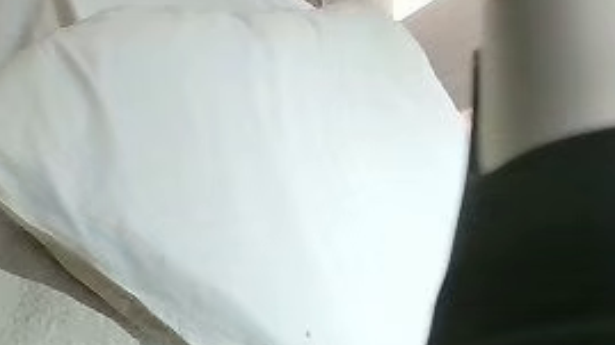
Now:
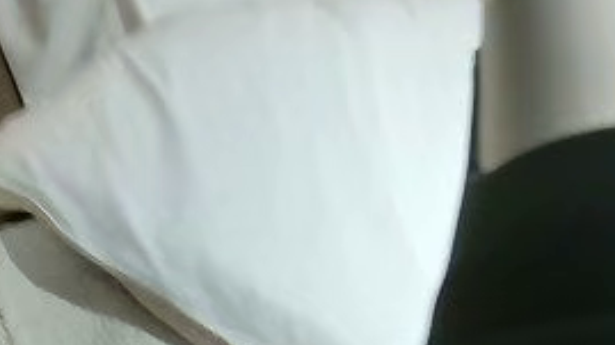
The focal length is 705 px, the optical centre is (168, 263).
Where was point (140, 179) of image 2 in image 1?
[69, 154]
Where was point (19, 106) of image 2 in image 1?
out of view
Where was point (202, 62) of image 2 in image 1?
[129, 57]
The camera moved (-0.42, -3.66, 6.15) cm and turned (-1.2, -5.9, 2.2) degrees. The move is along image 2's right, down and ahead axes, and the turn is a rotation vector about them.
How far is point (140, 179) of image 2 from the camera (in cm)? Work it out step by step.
In image 1: (69, 154)
Lens distortion: small
Corrected for the turn = (69, 154) rotated by (1.2, 5.9, -2.2) degrees = (138, 142)
Shift in y = 142 - 179 = -37 px
Pixels from centre = 142 - 263 = -121 px
Depth = (focal length × move down - pixels from centre × move ahead) / shift = (705 × (-3.66) - (-121) × 6.15) / (-37) = (-2580.3 - (-744.15)) / (-37) = -1836.15 / (-37) = 49.6 cm
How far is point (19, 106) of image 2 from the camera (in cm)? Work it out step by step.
In image 1: out of view, so can't triangulate
Estimated depth ≈ 70.1 cm
